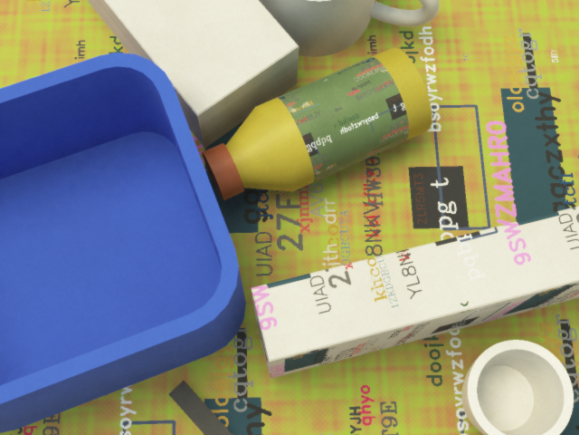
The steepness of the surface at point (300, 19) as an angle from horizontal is 90 deg.
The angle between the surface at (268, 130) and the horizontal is 28 deg.
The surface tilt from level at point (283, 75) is 90 deg.
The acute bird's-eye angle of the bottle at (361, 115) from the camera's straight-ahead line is 61 deg.
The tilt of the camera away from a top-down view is 17 deg.
